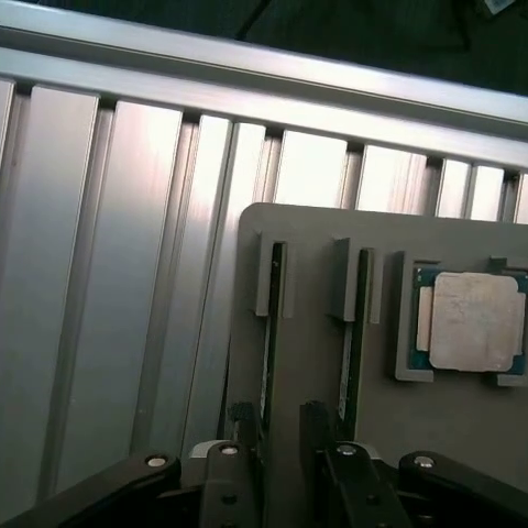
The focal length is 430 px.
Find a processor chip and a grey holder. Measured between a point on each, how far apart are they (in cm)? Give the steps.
Processor chip: pixel (473, 321), depth ≈ 18.9 cm
Grey holder: pixel (439, 413), depth ≈ 20.2 cm
Offset in the image plane ≈ 4.5 cm
Depth offset = 20.2 − 18.9 = 1.3 cm
Straight-line distance = √(offset in the image plane² + depth offset²) = √(4.5² + 1.3²) = 4.7 cm
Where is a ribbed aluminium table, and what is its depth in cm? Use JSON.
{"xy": [65, 275], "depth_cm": 20.1}
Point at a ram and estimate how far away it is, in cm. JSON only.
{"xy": [274, 319], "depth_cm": 17.9}
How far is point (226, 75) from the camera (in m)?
0.204
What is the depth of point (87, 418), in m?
0.201
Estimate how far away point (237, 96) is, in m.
0.204
